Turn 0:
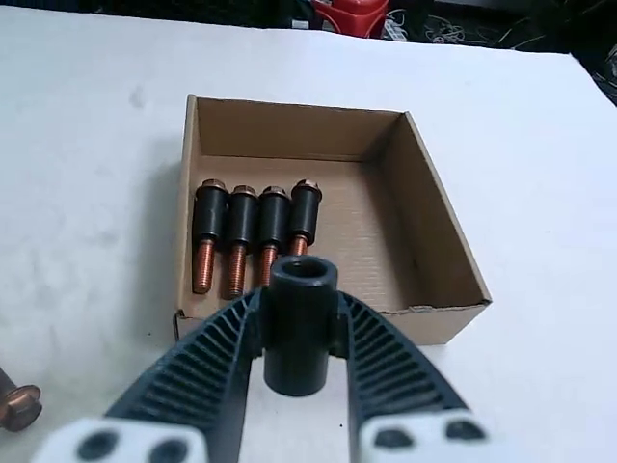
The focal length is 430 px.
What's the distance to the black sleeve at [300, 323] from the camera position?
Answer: 12.4 cm
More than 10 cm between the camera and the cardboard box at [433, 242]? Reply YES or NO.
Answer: YES
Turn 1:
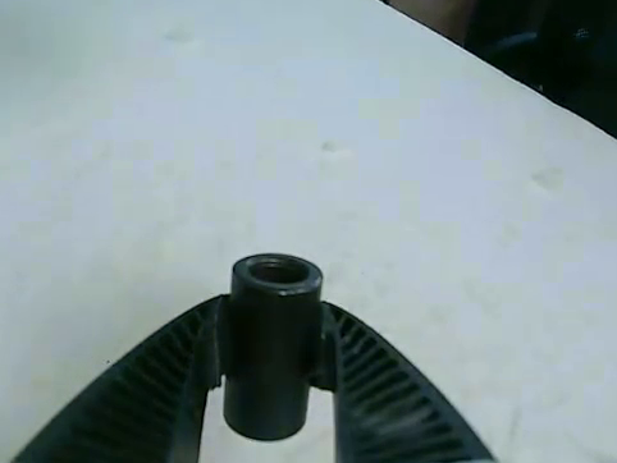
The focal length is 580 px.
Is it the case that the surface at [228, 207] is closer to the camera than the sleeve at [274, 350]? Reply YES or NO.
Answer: NO
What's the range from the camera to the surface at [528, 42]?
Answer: 71.3 cm
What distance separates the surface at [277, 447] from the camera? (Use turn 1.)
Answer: 21.3 cm
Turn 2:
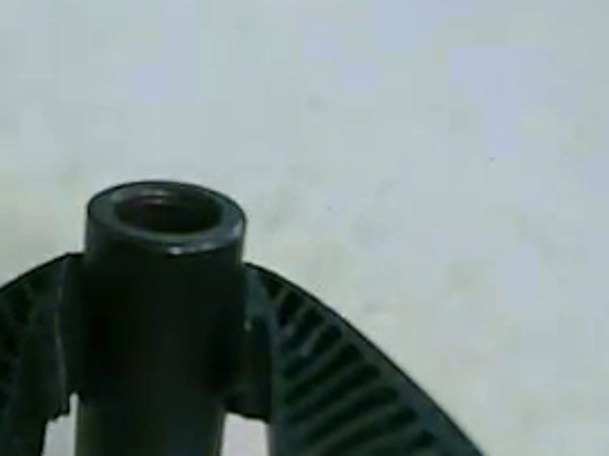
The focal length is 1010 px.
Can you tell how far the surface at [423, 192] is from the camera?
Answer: 29.6 cm
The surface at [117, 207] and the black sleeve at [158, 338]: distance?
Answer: 1.8 cm
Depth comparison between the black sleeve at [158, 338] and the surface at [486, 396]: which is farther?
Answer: The surface at [486, 396]
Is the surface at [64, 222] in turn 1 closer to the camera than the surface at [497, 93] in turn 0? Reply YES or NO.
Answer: YES
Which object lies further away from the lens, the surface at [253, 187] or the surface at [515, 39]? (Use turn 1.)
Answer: The surface at [515, 39]
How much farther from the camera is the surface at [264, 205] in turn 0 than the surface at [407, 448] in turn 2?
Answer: 16.5 cm
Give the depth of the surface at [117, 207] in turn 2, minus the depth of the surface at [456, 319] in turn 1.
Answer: -14.3 cm
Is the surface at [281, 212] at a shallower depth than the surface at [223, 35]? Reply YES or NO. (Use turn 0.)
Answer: YES
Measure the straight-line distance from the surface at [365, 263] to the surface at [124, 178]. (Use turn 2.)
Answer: 6.8 cm
